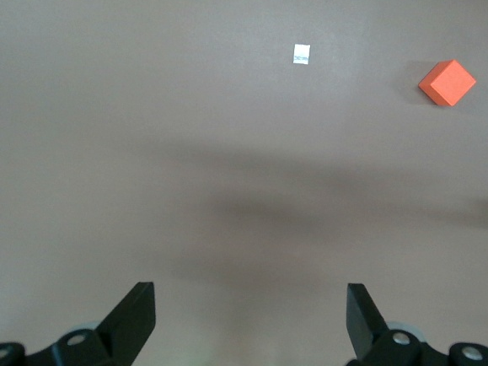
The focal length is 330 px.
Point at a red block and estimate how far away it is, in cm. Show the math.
Pixel: (448, 81)
Opposite edges: (433, 69), (461, 97)
Apparent span = √((461 − 433)² + (97 − 69)²) = 40 px
True span ≈ 6.0 cm
Distance from the camera = focal length × true span / apparent span = 330 × 6.0 / 40 = 49.5 cm
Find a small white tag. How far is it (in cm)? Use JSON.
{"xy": [300, 49], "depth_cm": 52.2}
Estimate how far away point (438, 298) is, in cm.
61.5
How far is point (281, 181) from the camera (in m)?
0.574
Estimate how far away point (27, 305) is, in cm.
65.2
